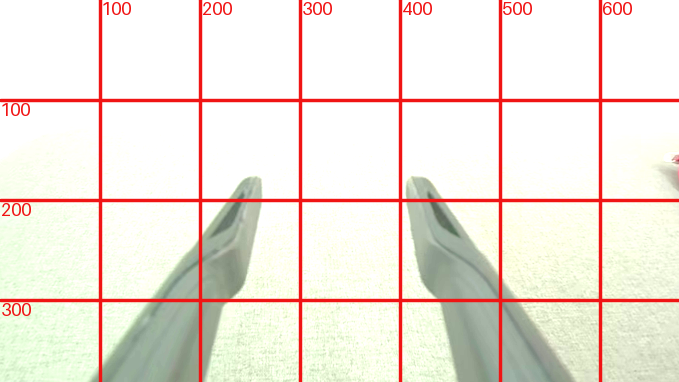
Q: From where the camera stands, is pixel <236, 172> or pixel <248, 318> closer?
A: pixel <248, 318>
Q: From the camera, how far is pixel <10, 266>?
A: 25 cm
